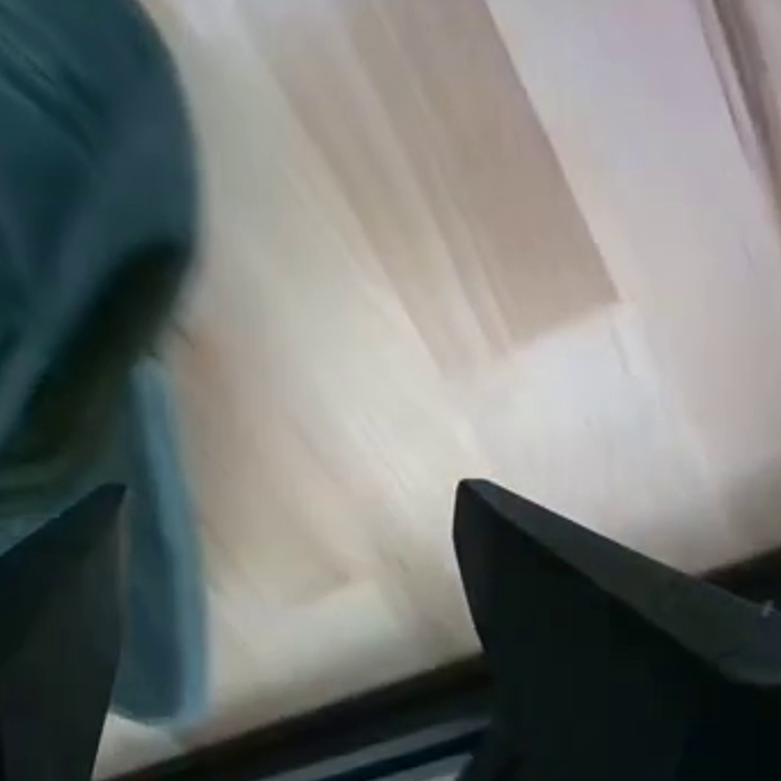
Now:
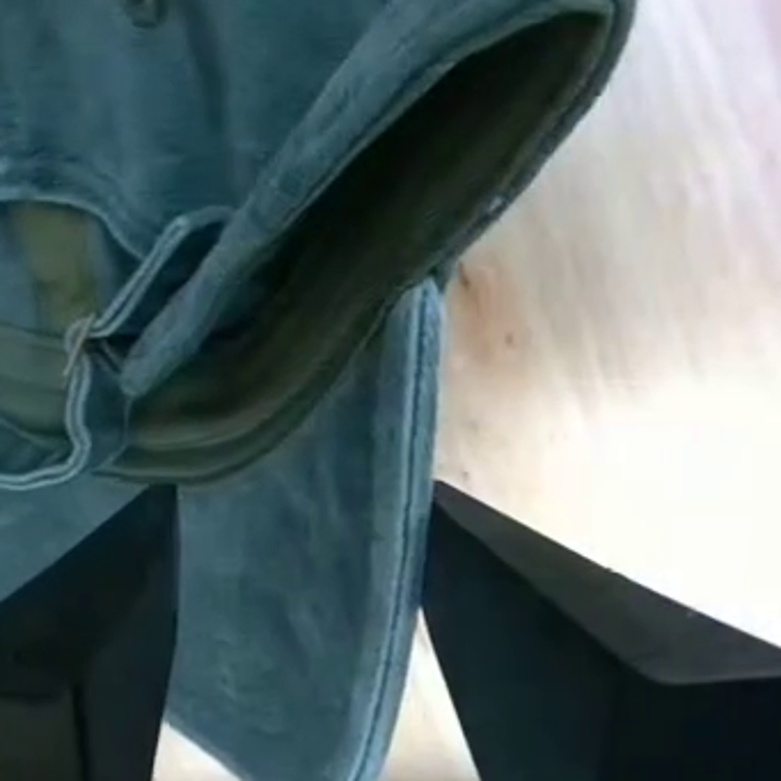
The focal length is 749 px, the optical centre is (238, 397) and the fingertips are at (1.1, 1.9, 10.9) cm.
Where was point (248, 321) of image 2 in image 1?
[51, 397]
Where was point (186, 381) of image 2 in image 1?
[16, 441]
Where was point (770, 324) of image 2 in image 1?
[387, 341]
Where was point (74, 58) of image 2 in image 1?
out of view
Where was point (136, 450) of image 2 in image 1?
out of view
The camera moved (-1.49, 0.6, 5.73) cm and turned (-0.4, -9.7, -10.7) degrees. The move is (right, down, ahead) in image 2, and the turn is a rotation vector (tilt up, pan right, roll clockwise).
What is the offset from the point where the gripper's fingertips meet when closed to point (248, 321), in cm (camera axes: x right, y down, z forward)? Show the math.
Same point in image 1: (51, 397)
Lens distortion: small
Corrected for the turn = (51, 397) rotated by (0.4, 9.7, 10.7) degrees = (184, 370)
Shift in x = 184 − 248 = -64 px
Pixels from centre = 184 − 238 = -54 px
Depth = (focal length × move right − pixels from centre × move ahead) ÷ shift = (749 × (-1.49) − (-54) × 5.73) ÷ (-64) = (-1116.01 − (-309.42)) ÷ (-64) = -806.59 ÷ (-64) = 12.6 cm
Right of the camera = (x − centre x) × depth ÷ focal length = (248 − 238) × 12.6 ÷ 749 = 0.2 cm
Down from the camera = (y − centre y) × depth ÷ focal length = (321 − 397) × 12.6 ÷ 749 = -1.3 cm
Offset = (right, down, depth) − fingertips = (0.2, -1.3, 12.6) − (1.1, 1.9, 10.9) = (-0.9, -3.2, 1.7) cm
Between the fingers? no
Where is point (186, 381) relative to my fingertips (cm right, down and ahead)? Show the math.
Same point in image 1: (16, 441)
Lens distortion: small
Corrected for the turn = (16, 441) rotated by (0.4, 9.7, 10.7) degrees = (144, 405)
Shift in x = 144 − 186 = -42 px
Pixels from centre = 144 − 238 = -94 px
Depth = (focal length × move right − pixels from centre × move ahead) ÷ shift = (749 × (-1.49) − (-94) × 5.73) ÷ (-42) = (-1116.01 − (-538.62)) ÷ (-42) = -577.39 ÷ (-42) = 13.7 cm
Right of the camera = (x − centre x) × depth ÷ focal length = (186 − 238) × 13.7 ÷ 749 = -1.0 cm
Down from the camera = (y − centre y) × depth ÷ focal length = (381 − 397) × 13.7 ÷ 749 = -0.3 cm
Offset = (right, down, depth) − fingertips = (-1.0, -0.3, 13.7) − (1.1, 1.9, 10.9) = (-2.1, -2.2, 2.8) cm
Between the fingers? no
